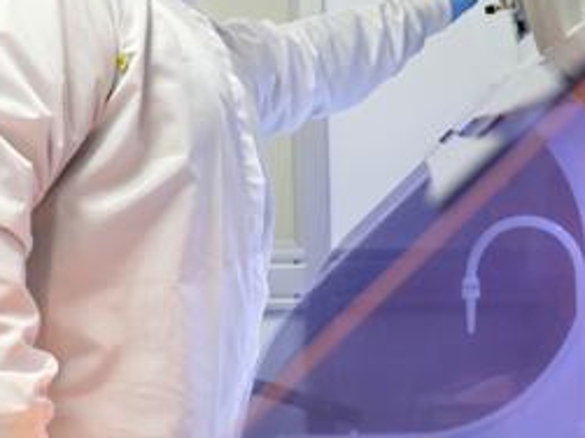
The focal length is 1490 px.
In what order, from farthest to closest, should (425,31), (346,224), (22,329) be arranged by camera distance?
(346,224) > (425,31) > (22,329)

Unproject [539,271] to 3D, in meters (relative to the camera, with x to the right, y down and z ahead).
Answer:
(0.23, 0.05, 1.37)

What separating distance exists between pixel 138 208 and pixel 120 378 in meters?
0.15

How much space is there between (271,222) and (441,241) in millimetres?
195

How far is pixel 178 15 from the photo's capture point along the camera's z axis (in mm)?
1493

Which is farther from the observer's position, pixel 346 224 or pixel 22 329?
pixel 346 224

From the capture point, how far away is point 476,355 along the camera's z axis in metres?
1.38

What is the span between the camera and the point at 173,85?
1401mm

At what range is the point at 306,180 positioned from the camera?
2.67m

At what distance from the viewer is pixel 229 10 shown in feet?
9.36

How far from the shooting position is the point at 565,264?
4.47ft

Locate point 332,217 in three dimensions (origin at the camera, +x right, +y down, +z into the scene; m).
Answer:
(0.07, 0.00, 2.66)

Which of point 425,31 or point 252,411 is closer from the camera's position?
point 252,411

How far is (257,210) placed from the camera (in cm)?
148

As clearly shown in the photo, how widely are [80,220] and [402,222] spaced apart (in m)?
0.43

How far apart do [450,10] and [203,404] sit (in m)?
0.85

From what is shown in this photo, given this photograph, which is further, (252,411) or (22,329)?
(252,411)

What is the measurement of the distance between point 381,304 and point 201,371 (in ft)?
0.65

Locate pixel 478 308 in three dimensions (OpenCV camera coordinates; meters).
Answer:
(0.18, 0.08, 1.40)

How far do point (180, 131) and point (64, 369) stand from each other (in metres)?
0.24

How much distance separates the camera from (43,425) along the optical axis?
49.8 inches

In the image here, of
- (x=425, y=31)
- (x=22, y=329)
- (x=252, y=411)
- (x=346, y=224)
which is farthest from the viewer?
(x=346, y=224)

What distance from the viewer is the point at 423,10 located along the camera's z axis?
79.1 inches
